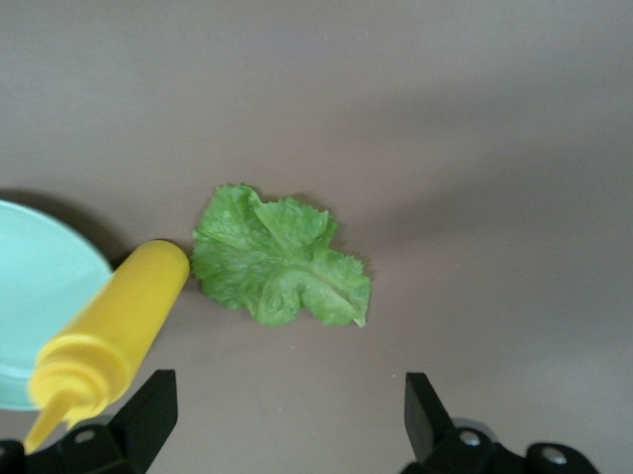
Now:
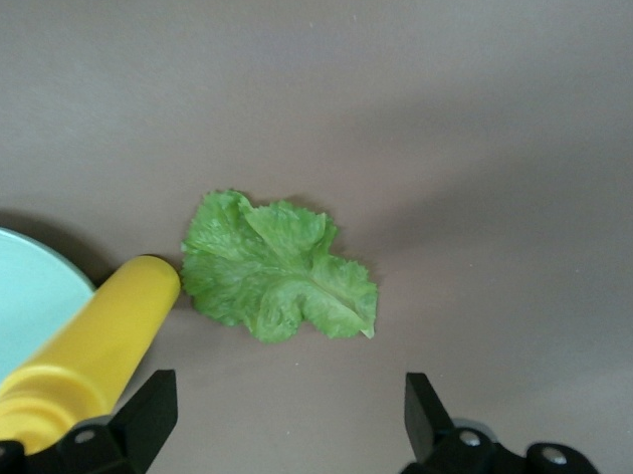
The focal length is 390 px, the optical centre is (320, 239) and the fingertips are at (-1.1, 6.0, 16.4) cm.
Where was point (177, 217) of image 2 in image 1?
[190, 206]
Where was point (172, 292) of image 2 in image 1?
[182, 276]
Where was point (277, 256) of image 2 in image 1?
[281, 247]
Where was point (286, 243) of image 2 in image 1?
[291, 236]
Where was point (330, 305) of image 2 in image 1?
[326, 295]
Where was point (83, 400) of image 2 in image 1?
[112, 365]
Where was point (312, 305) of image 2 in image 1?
[311, 294]
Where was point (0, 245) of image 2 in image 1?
[24, 222]
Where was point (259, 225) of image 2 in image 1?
[267, 219]
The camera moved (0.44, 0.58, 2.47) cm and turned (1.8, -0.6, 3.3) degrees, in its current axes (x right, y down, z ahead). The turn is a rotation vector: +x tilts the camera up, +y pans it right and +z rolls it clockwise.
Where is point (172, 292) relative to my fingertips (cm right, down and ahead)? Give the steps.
Same point in image 1: (182, 276)
Lens distortion: small
Without the rotation = (182, 276) rotated by (-1.8, 0.6, -3.3) degrees = (189, 296)
Shift in x = 189 - 172 = 17 px
Pixels from centre = 189 - 320 = -131 px
Depth = (focal length * move right - pixels from centre * move ahead) / shift = (390 * 0.44 - (-131) * 2.47) / 17 = (171.6 - (-323.57)) / 17 = 495.17 / 17 = 29.1 cm
Right of the camera = (x - centre x) * depth / focal length = (172 - 320) * 29.1 / 390 = -11.0 cm
Down from the camera = (y - centre y) * depth / focal length = (292 - 239) * 29.1 / 390 = 4.0 cm
Offset = (right, down, depth) - fingertips = (-11.0, 4.0, 29.1) - (-1.1, 6.0, 16.4) = (-9.9, -2.0, 12.7) cm
Between the fingers? no
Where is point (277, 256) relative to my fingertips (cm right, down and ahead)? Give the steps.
Same point in image 1: (281, 247)
Lens distortion: small
Without the rotation = (281, 247) rotated by (-1.8, 0.6, -3.3) degrees = (286, 261)
Shift in x = 286 - 277 = 9 px, too small to triangulate
Depth by eye ≈ 29.2 cm
Right of the camera = (x - centre x) * depth / focal length = (277 - 320) * 29.2 / 390 = -3.2 cm
Down from the camera = (y - centre y) * depth / focal length = (256 - 239) * 29.2 / 390 = 1.3 cm
Offset = (right, down, depth) - fingertips = (-3.2, 1.3, 29.2) - (-1.1, 6.0, 16.4) = (-2.1, -4.7, 12.8) cm
Between the fingers? no
